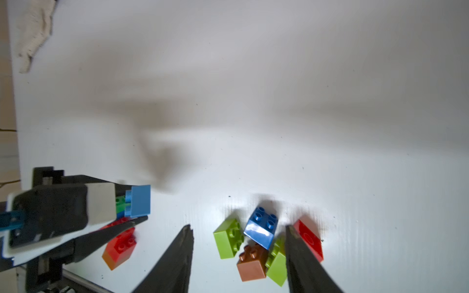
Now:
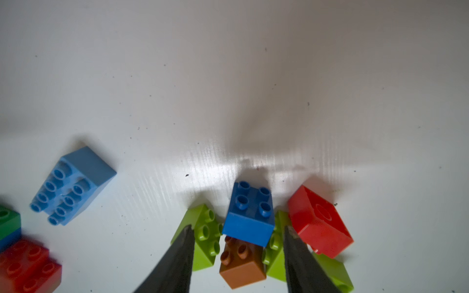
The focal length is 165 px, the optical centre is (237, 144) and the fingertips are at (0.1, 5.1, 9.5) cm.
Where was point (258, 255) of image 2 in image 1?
[262, 258]
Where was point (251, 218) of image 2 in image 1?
[261, 227]
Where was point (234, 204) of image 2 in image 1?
[253, 216]
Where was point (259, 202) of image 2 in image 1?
[268, 220]
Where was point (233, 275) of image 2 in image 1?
[244, 269]
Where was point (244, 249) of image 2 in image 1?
[254, 252]
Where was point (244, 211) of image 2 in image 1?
[258, 222]
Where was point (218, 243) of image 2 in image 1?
[239, 245]
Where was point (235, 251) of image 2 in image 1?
[249, 253]
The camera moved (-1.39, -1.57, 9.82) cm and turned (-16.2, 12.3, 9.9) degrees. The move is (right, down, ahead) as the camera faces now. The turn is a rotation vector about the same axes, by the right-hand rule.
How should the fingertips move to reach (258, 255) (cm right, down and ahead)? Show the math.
Match in image 1: (262, 258)
Lens distortion: small
Without the rotation = (262, 258) rotated by (16.2, -12.3, -9.9) degrees = (238, 196)
Shift in y = 196 - 255 = -59 px
Pixels from centre = 196 - 144 = 52 px
Depth = (focal length × move down - pixels from centre × move ahead) / shift = (165 × (-1.57) - 52 × 9.82) / (-59) = (-259.05 - 510.64) / (-59) = -769.69 / (-59) = 13.0 cm
Right of the camera ≈ 1.7 cm
Down from the camera ≈ 8.2 cm
Offset = (right, down, depth) - fingertips = (1.7, 8.2, 13.0) - (0.1, 5.1, 9.5) = (1.6, 3.1, 3.5) cm
Between the fingers? no
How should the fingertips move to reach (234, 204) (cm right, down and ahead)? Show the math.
Match in image 1: (253, 216)
Lens distortion: small, but non-square pixels can throw off triangulation
Depth ≈ 11.3 cm
Right of the camera ≈ -0.2 cm
Down from the camera ≈ 3.8 cm
Offset = (right, down, depth) - fingertips = (-0.2, 3.8, 11.3) - (0.1, 5.1, 9.5) = (-0.3, -1.3, 1.8) cm
Between the fingers? no
